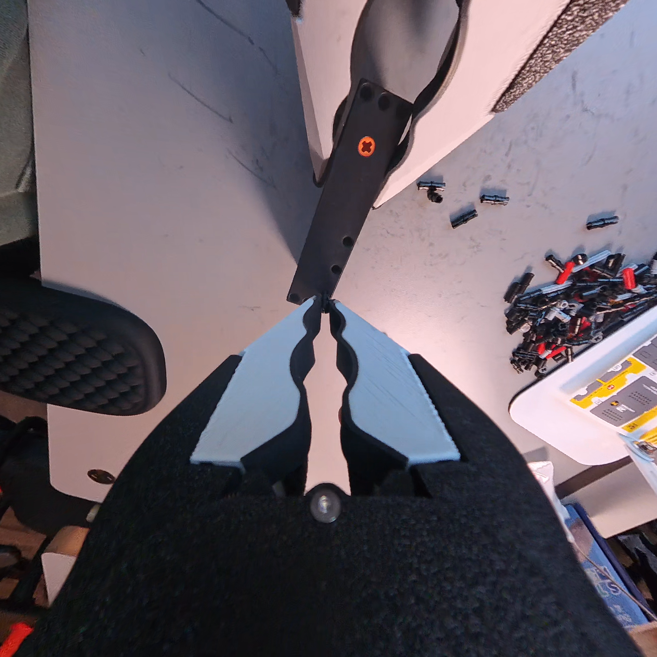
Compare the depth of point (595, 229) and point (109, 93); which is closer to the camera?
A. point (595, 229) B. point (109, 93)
B. point (109, 93)
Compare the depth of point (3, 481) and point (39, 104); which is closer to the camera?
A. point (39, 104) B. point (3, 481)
A. point (39, 104)
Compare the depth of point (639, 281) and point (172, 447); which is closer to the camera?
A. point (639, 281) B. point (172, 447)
B. point (172, 447)
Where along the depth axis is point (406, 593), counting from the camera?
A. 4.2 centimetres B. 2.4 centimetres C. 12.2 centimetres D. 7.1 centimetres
A. 4.2 centimetres
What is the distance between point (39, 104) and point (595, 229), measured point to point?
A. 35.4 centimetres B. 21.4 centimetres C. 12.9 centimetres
A. 35.4 centimetres
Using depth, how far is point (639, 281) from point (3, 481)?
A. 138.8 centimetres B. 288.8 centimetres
A. 138.8 centimetres
